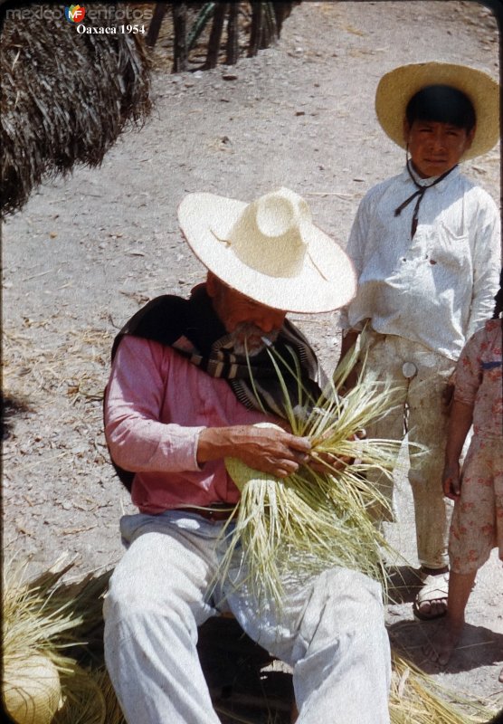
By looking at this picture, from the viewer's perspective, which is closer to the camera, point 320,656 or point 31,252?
point 320,656

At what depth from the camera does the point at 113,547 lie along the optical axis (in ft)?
10.5

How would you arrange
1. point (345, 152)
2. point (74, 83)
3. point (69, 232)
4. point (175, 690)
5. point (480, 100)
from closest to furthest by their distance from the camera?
point (175, 690), point (480, 100), point (74, 83), point (69, 232), point (345, 152)

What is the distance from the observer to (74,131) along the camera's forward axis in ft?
11.1

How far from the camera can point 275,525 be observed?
2.14 metres

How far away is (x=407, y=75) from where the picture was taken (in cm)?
270

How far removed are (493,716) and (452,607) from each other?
370mm

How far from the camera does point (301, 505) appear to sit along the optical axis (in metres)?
2.17

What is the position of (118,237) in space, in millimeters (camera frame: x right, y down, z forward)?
(-823, -767, 4934)

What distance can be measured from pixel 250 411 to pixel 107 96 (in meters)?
1.75

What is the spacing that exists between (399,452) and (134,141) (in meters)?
3.60

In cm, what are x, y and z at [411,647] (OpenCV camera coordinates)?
(56, 100, 279)

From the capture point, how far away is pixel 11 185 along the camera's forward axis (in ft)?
11.0

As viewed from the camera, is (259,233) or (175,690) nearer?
(175,690)

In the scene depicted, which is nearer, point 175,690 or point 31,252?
point 175,690

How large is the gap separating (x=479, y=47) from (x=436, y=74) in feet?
17.7

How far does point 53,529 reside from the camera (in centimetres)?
335

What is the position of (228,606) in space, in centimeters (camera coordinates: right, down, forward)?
(-6, 69, 225)

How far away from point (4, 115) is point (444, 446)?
2.08 metres

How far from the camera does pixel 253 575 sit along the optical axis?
217 cm

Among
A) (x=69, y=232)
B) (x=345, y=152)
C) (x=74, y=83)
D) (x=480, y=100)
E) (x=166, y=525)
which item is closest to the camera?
(x=166, y=525)

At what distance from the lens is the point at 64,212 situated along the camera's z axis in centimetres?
520

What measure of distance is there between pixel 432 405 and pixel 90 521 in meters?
1.54
